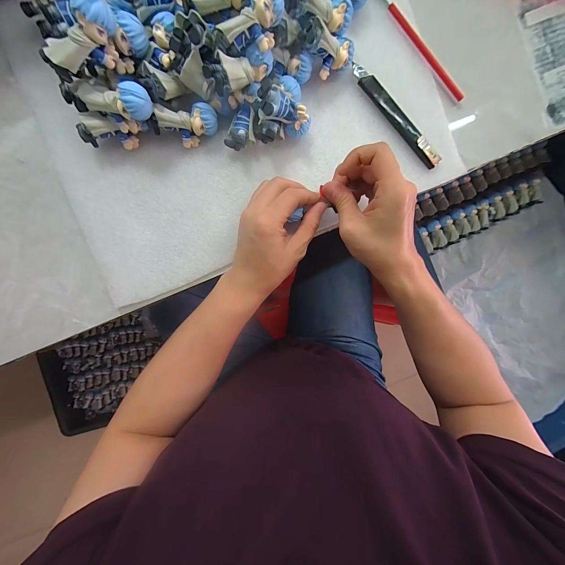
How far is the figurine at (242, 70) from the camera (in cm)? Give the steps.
Opposite edges: (203, 71), (270, 71)
True size across the line of sight ~ 5.9 cm
Apparent size = 270 - 203 = 67 px
Focal length ~ 260 px
Distance from the camera = focal length * true size / apparent size = 260 * 5.9 / 67 = 22.9 cm
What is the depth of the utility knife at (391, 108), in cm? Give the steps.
Opposite edges: (352, 63), (436, 166)
True size across the line of sight ~ 14.4 cm
Apparent size = sqrt((436 - 352)**2 + (166 - 63)**2) = 133 px
Distance from the camera = focal length * true size / apparent size = 260 * 14.4 / 133 = 28.2 cm
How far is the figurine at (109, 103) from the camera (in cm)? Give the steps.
Opposite edges: (61, 84), (153, 107)
True size across the line of sight ~ 8.4 cm
Apparent size = sqrt((153 - 61)**2 + (107 - 84)**2) = 95 px
Distance from the camera = focal length * true size / apparent size = 260 * 8.4 / 95 = 23.0 cm
